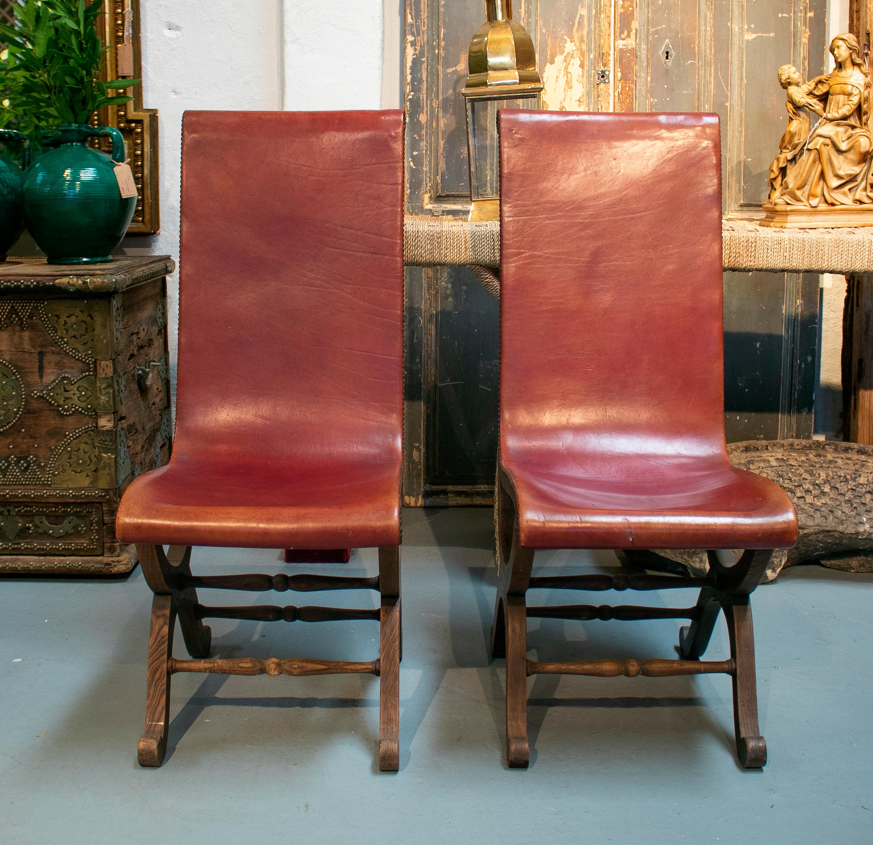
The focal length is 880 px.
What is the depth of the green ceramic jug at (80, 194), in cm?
234.2
